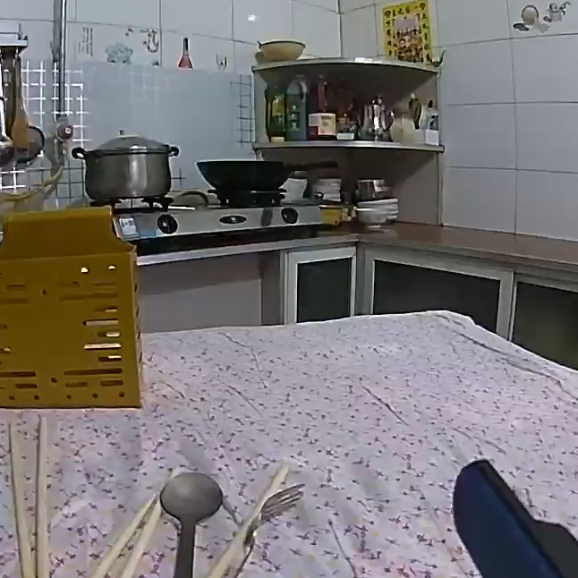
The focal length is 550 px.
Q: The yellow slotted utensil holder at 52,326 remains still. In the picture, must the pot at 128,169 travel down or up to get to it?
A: down
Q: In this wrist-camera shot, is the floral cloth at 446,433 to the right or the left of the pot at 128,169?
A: right
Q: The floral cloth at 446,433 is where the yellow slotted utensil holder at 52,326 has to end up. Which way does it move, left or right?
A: right
